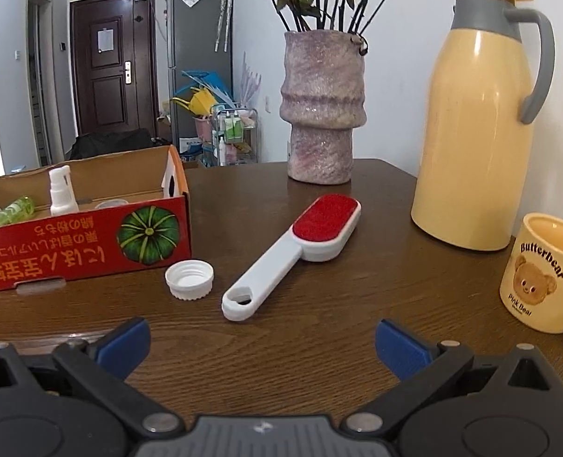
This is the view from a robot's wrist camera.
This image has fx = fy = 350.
**Question:** Please report the distance between the lens and the mug at [554, 271]. (in millimeters)
**Answer:** approx. 216 mm

**Question:** 600 mm: is the point at [367, 287] farther than that from the camera?
**Answer:** no

**Question:** Distance from camera: which is greater, the point at [28, 89] or the point at [491, 50]?
**Answer:** the point at [28, 89]

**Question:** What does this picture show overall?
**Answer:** A robot gripper faces a dark wooden table holding household items, including a lint brush, a cardboard box, a vase, a yellow jug and a mug, with a room and a door behind.

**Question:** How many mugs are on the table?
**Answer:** There is one mug.

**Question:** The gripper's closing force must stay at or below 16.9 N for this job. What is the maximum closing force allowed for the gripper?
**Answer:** The maximum closing force allowed is 16.9 N.

**Question:** Give the depth of the red box at [54, 250] relative to the camera. (in millimeters)
**Answer:** approx. 271 mm

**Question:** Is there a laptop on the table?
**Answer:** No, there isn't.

